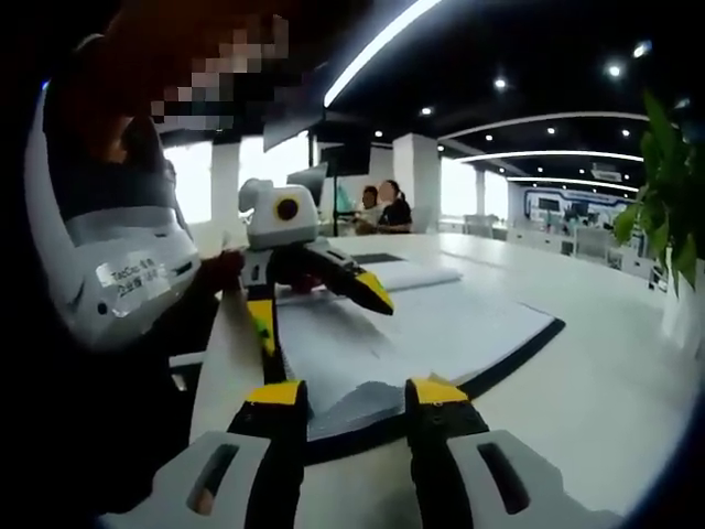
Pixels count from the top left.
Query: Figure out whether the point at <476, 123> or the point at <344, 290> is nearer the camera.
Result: the point at <344, 290>
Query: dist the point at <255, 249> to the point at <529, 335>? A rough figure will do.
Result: around 317 millimeters
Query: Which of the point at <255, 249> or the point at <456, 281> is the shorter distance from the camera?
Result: the point at <255, 249>
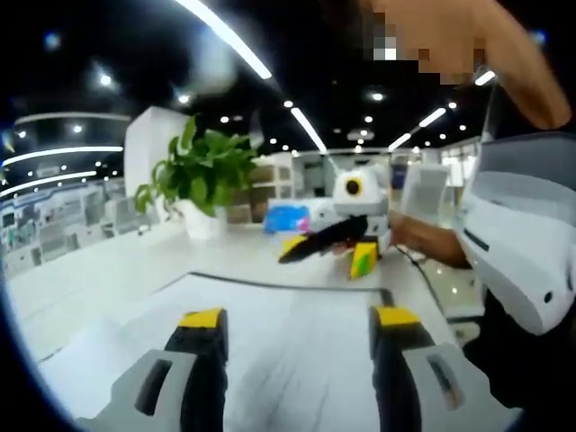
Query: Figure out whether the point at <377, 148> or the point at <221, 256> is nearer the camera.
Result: the point at <221, 256>
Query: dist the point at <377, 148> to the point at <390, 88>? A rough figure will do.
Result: around 2299 millimeters
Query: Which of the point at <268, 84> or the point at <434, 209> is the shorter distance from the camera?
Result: the point at <434, 209>
